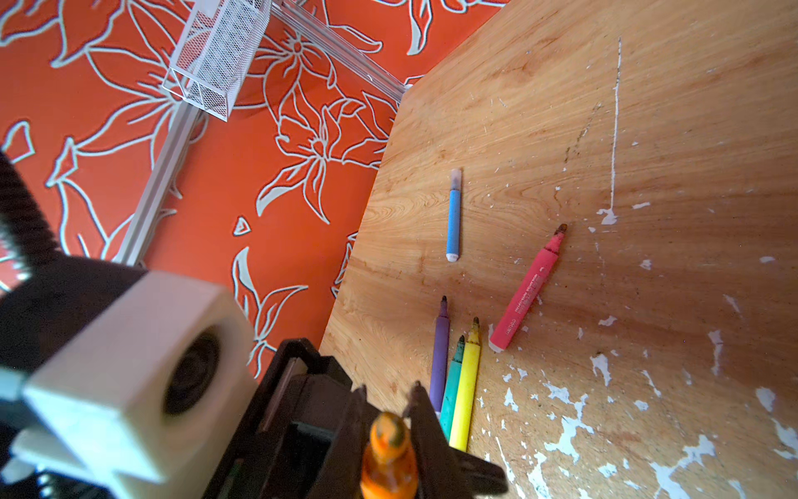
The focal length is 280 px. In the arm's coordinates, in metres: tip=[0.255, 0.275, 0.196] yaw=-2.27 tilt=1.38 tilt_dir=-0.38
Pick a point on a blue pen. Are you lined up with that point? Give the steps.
Blue pen: at (453, 241)
Going straight down, the gripper lands at: (386, 401)
Offset right in the picture ~ -0.095 m, ignoring height (the point only appears right of the landing spot because of the viewpoint)
Offset up in the picture ~ 0.215 m
Picture right, in the arm's axes = (cos(yaw), sin(yaw)) = (cos(-2.27), sin(-2.27)) = (-0.644, -0.765)
Picture up, in the arm's axes = (-sin(yaw), cos(yaw)) = (0.765, -0.644)
Move = offset right * picture right + offset up * picture up = -0.095 * (-0.644, -0.765) + 0.215 * (0.765, -0.644) = (0.226, -0.066) m
Target = tip + move = (0.255, 0.275) + (0.226, -0.066) = (0.481, 0.209) m
Length of the move = sqrt(0.226**2 + (-0.066)**2) = 0.235 m
Lined up (within 0.02 m)? 0.235 >= 0.02, so no
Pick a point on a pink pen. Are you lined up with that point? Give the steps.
Pink pen: at (544, 262)
Going straight down, the gripper lands at: (386, 401)
Offset right in the picture ~ -0.003 m
Offset up in the picture ~ 0.124 m
Picture right, in the arm's axes = (cos(yaw), sin(yaw)) = (cos(-2.27), sin(-2.27)) = (-0.644, -0.765)
Picture up, in the arm's axes = (-sin(yaw), cos(yaw)) = (0.765, -0.644)
Move = offset right * picture right + offset up * picture up = -0.003 * (-0.644, -0.765) + 0.124 * (0.765, -0.644) = (0.097, -0.078) m
Target = tip + move = (0.255, 0.275) + (0.097, -0.078) = (0.352, 0.197) m
Length of the move = sqrt(0.097**2 + (-0.078)**2) = 0.124 m
Lined up (within 0.02 m)? 0.124 >= 0.02, so no
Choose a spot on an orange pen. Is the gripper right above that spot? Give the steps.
Orange pen: at (389, 475)
Going straight down, the gripper lands at: (386, 401)
Offset right in the picture ~ 0.024 m
Offset up in the picture ~ -0.021 m
Picture right, in the arm's axes = (cos(yaw), sin(yaw)) = (cos(-2.27), sin(-2.27)) = (-0.644, -0.765)
Picture up, in the arm's axes = (-sin(yaw), cos(yaw)) = (0.765, -0.644)
Move = offset right * picture right + offset up * picture up = 0.024 * (-0.644, -0.765) + (-0.021) * (0.765, -0.644) = (-0.032, -0.005) m
Target = tip + move = (0.255, 0.275) + (-0.032, -0.005) = (0.223, 0.270) m
Length of the move = sqrt((-0.032)**2 + (-0.005)**2) = 0.032 m
Lined up (within 0.02 m)? 0.032 >= 0.02, so no
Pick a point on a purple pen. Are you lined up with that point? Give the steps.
Purple pen: at (442, 323)
Going straight down, the gripper lands at: (386, 401)
Offset right in the picture ~ -0.137 m, ignoring height (the point only appears right of the landing spot because of the viewpoint)
Offset up in the picture ~ 0.128 m
Picture right, in the arm's axes = (cos(yaw), sin(yaw)) = (cos(-2.27), sin(-2.27)) = (-0.644, -0.765)
Picture up, in the arm's axes = (-sin(yaw), cos(yaw)) = (0.765, -0.644)
Move = offset right * picture right + offset up * picture up = -0.137 * (-0.644, -0.765) + 0.128 * (0.765, -0.644) = (0.186, 0.022) m
Target = tip + move = (0.255, 0.275) + (0.186, 0.022) = (0.441, 0.297) m
Length of the move = sqrt(0.186**2 + 0.022**2) = 0.187 m
Lined up (within 0.02 m)? 0.187 >= 0.02, so no
